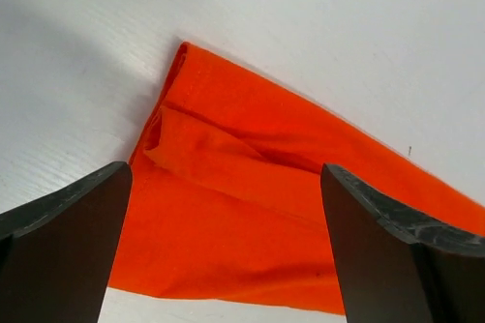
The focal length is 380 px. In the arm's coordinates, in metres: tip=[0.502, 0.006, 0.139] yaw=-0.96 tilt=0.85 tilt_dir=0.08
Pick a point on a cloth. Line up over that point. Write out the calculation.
Cloth: pixel (224, 222)
Going straight down, the gripper lands at: (154, 134)
Gap right in the picture ≈ 0.057 m
Gap up in the picture ≈ -0.077 m
Picture right, in the arm's axes = (cos(yaw), sin(yaw)) = (cos(-0.96), sin(-0.96)) = (0.574, -0.819)
Picture up, in the arm's axes = (-sin(yaw), cos(yaw)) = (0.819, 0.574)
Move = gap right * picture right + gap up * picture up = 0.057 * (0.574, -0.819) + (-0.077) * (0.819, 0.574) = (-0.030, -0.091) m
Goal = tip + move = (0.502, 0.006) + (-0.030, -0.091) = (0.472, -0.085) m
Length of the move = sqrt((-0.030)^2 + (-0.091)^2) = 0.096 m
Lined up already (within 0.02 m)? 0.096 >= 0.02, so no
